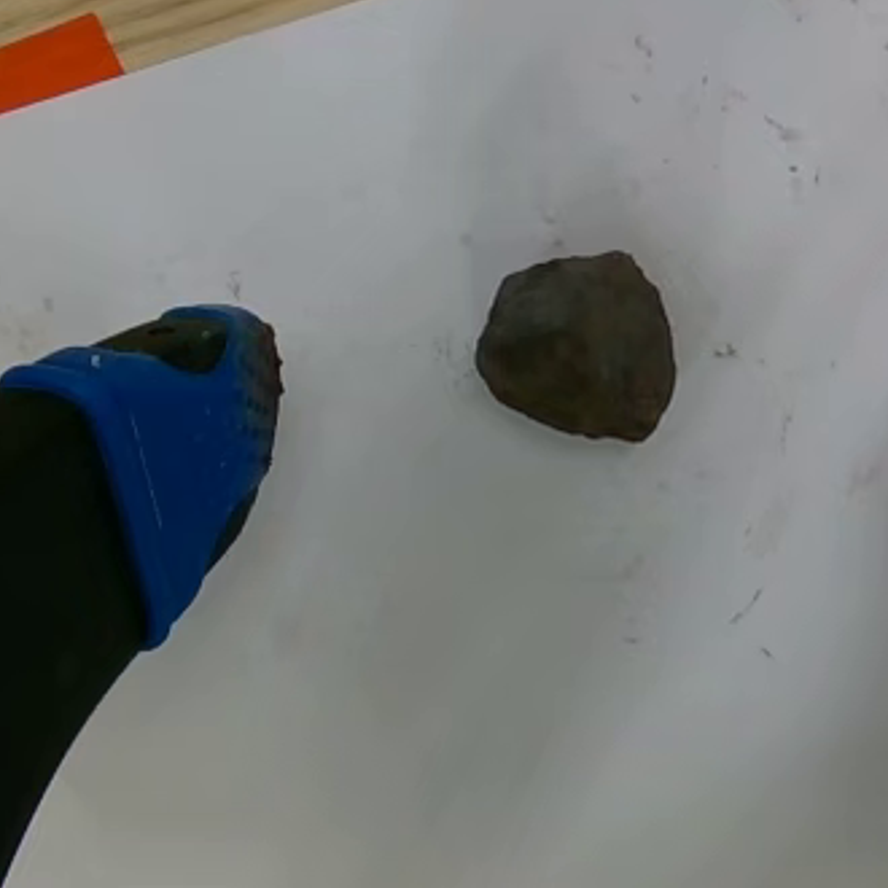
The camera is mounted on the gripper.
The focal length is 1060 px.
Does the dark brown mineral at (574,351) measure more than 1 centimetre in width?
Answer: Yes
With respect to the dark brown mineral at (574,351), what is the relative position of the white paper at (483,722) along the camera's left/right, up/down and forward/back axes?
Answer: Left by 1.5 centimetres; down by 5.8 centimetres; forward by 3.6 centimetres
